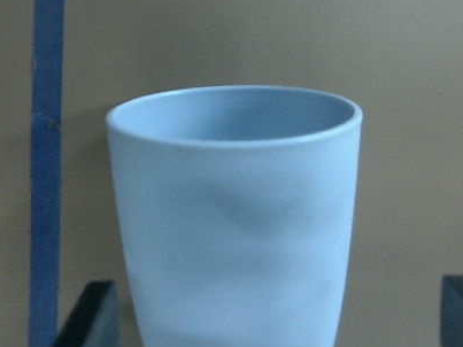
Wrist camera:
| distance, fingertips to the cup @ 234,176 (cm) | 4.5 |
